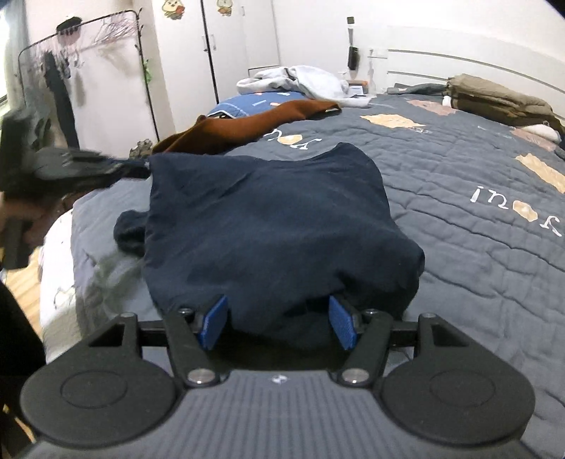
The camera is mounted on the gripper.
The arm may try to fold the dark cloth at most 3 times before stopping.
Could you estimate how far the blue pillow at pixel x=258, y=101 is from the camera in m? 0.935
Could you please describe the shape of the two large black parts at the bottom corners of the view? They are round, like flat discs.
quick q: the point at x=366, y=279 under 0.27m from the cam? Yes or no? Yes.
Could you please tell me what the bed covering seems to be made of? It seems to be made of quilted fabric.
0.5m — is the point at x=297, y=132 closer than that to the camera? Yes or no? No.
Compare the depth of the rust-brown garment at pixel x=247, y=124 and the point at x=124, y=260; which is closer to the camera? point at x=124, y=260
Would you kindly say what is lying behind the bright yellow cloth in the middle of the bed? The cloth is actually dark navy, not yellow.
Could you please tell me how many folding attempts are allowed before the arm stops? The arm is allowed at most 3 attempts.
